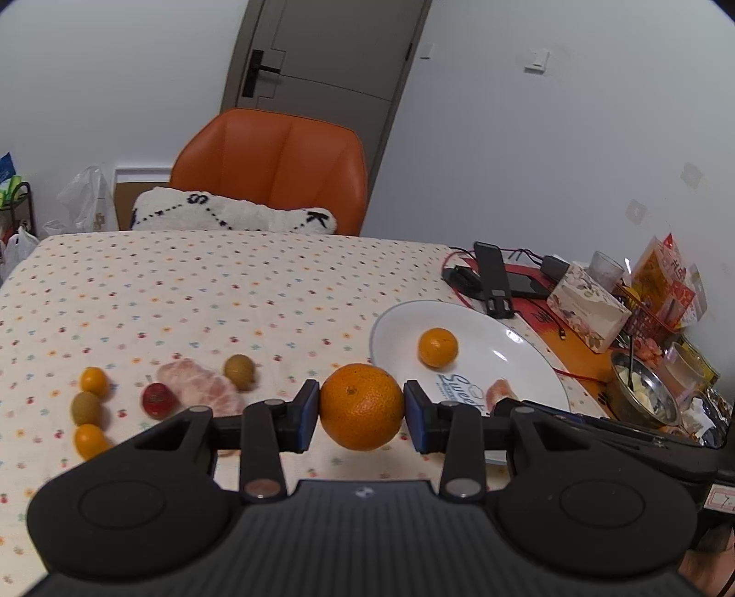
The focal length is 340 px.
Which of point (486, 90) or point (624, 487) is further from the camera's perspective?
point (486, 90)

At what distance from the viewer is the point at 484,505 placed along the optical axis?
0.055m

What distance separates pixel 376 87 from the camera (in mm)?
1491

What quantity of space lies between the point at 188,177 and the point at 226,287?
1.623ft

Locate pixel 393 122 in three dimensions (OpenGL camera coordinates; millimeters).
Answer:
(160, 990, -1637)

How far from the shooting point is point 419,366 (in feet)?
1.060

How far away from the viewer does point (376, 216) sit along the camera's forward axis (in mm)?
1826

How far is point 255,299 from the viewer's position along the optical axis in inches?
13.87

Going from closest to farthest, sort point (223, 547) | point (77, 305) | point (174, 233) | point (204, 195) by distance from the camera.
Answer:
point (223, 547), point (77, 305), point (174, 233), point (204, 195)

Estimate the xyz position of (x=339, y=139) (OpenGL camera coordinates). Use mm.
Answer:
(-58, 394, -734)

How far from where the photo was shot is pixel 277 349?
0.978ft

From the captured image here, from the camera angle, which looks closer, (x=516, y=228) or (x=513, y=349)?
(x=513, y=349)

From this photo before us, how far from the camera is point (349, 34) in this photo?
1.260 m

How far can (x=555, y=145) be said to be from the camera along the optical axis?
2.832ft

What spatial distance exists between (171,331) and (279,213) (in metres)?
0.504

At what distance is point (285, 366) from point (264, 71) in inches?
60.04

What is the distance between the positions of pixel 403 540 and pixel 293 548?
18mm

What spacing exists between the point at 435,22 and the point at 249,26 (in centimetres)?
90.5

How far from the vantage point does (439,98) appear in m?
1.314

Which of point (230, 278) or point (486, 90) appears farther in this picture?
point (486, 90)

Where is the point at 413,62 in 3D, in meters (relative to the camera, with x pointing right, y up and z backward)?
(0.259, 1.280, -1.438)

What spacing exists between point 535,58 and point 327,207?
36.50 inches

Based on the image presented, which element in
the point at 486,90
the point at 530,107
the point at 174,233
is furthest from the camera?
the point at 486,90
